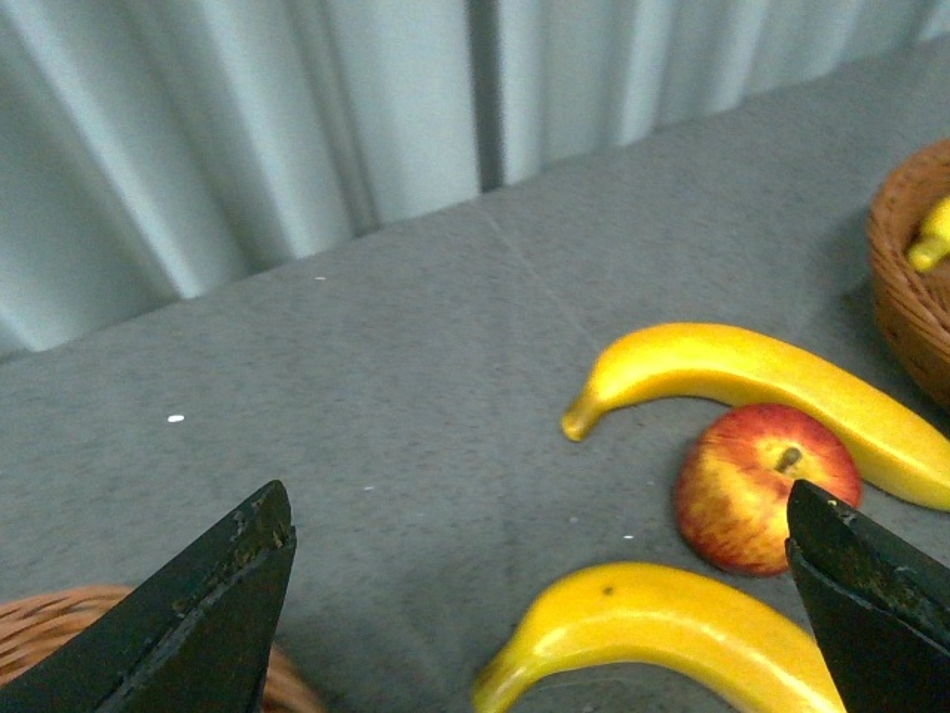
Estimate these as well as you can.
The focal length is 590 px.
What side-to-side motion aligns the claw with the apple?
Right by 10.5cm.
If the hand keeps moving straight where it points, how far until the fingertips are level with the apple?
10.4cm.
